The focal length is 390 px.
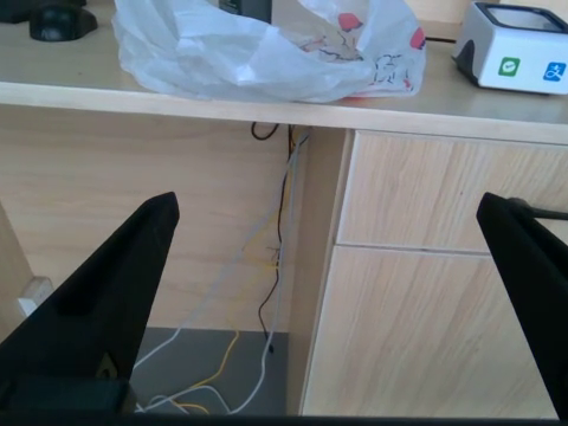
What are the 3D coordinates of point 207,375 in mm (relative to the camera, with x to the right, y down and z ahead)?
(-219, 472, 1117)

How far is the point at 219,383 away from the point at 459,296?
835 millimetres

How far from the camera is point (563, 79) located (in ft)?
1.214

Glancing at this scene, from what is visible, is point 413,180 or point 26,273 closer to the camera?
point 413,180

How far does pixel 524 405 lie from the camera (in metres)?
0.635

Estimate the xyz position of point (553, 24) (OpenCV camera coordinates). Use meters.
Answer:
(0.278, -0.195, 0.387)

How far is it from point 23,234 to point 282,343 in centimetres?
77.5

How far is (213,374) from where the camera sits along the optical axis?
112.0 centimetres

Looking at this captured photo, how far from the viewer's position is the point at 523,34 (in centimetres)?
35.5

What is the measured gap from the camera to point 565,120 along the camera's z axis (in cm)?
34.1

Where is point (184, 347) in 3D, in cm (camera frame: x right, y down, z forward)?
(-30.1, 40.9, 117.6)

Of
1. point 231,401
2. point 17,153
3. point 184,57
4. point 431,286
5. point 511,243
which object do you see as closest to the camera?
point 511,243

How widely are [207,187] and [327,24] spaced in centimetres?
56.6

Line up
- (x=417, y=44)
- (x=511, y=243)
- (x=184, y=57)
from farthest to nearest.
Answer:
(x=417, y=44), (x=184, y=57), (x=511, y=243)

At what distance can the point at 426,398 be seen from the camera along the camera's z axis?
61.9cm

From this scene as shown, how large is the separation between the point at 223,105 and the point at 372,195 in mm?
174

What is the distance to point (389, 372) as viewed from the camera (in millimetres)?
577

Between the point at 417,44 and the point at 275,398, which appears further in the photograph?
the point at 275,398

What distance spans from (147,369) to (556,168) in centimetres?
112.8

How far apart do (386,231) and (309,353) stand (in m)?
0.238

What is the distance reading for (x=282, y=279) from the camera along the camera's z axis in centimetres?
105.7

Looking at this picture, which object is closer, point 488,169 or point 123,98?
point 123,98

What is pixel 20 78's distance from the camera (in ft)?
1.120
